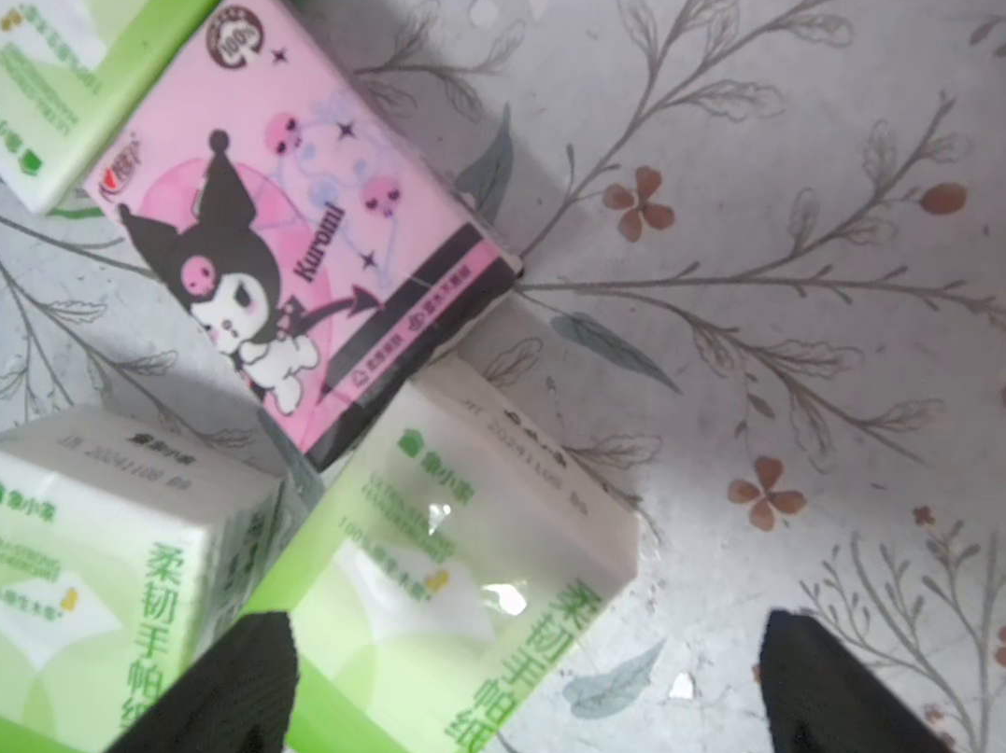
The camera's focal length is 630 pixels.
The width across the pink pack works out to 2.8in.
Seen from the camera, the pink pack lies at a depth of 4.5in.
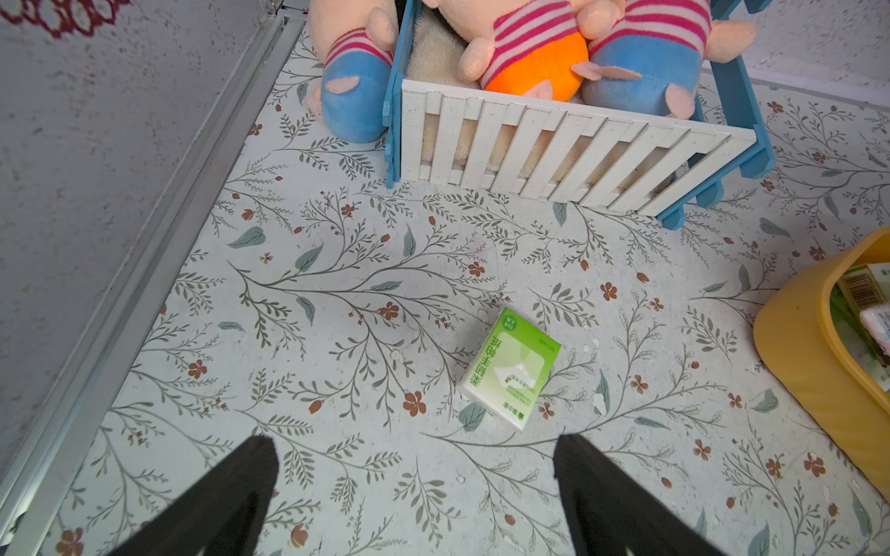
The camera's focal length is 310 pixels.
The width across the green packet near (508, 371) works out to 2.0in.
Seen from the camera, the green packet near (508, 371) lies at a depth of 9.2in.
